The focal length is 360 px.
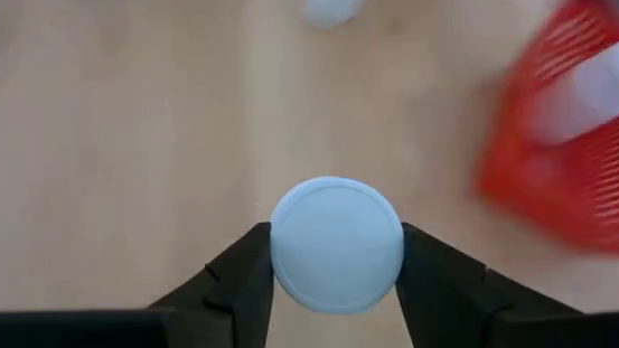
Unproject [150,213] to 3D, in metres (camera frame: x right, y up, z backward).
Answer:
(-0.086, -0.021, -0.192)

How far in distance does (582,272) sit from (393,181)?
13.7 centimetres

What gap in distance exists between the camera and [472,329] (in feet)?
0.212

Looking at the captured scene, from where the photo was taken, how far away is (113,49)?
0.222 meters

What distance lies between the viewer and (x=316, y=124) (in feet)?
0.771

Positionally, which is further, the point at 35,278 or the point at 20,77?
the point at 20,77

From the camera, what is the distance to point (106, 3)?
0.763 feet

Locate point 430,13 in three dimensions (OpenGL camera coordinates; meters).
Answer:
(0.097, 0.129, -0.295)

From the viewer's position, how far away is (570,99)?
218mm

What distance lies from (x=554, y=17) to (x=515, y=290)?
25.1cm

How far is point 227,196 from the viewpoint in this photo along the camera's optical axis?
0.673 ft

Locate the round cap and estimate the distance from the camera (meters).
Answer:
[336, 242], 0.089 meters

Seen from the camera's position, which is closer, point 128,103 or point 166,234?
point 166,234

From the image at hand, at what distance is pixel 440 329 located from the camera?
0.076 m

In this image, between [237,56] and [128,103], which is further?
[237,56]

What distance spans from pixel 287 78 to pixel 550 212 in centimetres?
17.3

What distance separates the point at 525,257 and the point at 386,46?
0.173 meters

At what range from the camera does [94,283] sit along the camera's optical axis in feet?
0.572
